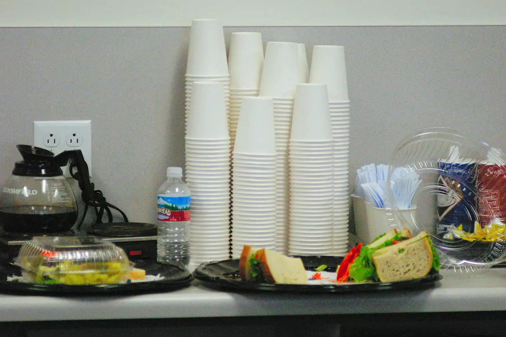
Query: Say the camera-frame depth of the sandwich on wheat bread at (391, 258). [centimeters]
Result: 162.4
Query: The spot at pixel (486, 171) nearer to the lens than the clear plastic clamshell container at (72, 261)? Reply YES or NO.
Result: NO
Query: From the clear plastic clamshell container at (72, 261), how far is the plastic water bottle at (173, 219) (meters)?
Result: 0.260
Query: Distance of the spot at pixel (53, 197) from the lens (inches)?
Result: 72.3
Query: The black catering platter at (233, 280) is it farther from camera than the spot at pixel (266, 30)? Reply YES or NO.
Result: NO
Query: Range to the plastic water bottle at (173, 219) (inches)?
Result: 69.9
